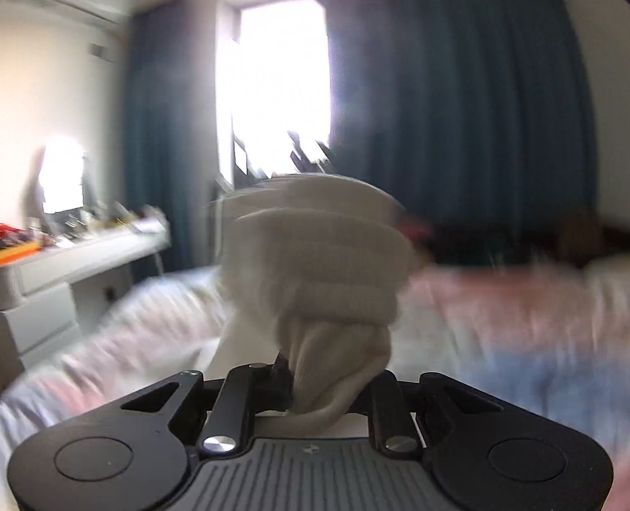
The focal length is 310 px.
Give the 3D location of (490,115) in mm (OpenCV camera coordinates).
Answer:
(991, -816, 1425)

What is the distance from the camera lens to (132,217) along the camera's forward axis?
166.4 centimetres

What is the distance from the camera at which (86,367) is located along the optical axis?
36.9 cm

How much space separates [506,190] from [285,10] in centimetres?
185.4

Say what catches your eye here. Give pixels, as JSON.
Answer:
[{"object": "cream knitted garment", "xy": [321, 272]}]

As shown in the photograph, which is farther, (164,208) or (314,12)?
(164,208)

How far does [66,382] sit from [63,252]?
42.35 inches

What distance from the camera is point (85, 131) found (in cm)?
161.7

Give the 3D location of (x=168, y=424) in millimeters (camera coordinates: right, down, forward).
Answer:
(-36, 40, 61)

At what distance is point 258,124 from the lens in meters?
1.898

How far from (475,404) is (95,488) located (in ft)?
0.317

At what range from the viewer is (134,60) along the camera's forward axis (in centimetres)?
186.8

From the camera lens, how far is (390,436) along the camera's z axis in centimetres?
6.0

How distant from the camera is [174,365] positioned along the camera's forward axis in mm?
405

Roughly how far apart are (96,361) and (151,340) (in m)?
0.108

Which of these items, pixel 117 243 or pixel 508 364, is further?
pixel 117 243

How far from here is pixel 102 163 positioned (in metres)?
1.814

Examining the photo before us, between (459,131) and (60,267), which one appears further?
(459,131)
